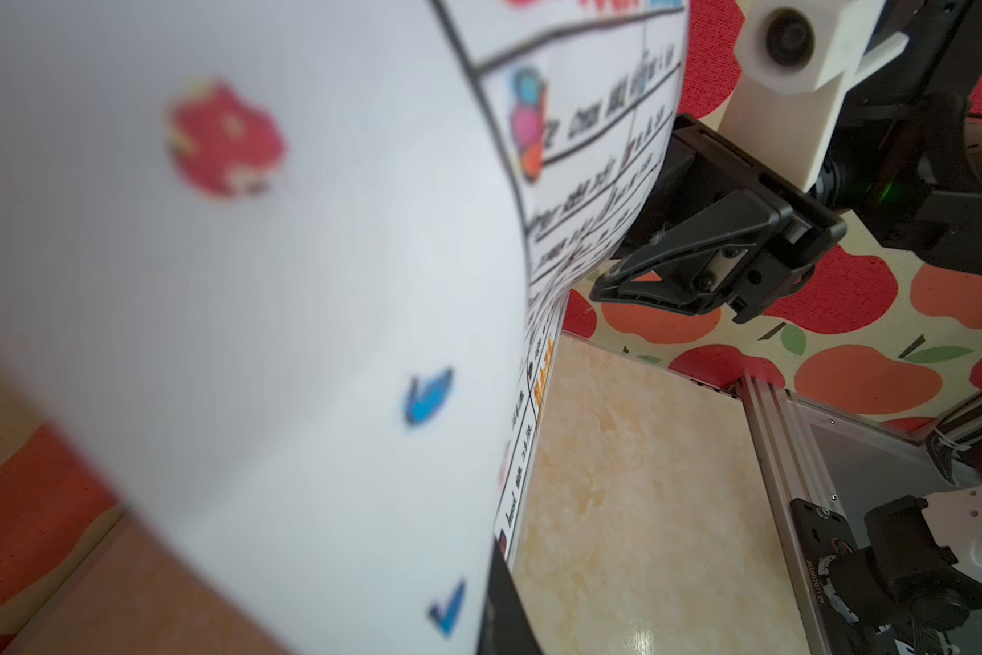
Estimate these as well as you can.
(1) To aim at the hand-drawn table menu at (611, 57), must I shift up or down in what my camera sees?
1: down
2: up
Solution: 2
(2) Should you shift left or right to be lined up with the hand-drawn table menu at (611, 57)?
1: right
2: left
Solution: 1
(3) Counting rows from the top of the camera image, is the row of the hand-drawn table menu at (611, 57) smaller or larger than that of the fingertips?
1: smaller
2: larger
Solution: 1
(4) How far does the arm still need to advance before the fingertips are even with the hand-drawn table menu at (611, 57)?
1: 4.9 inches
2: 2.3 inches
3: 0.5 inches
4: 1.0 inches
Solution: 3
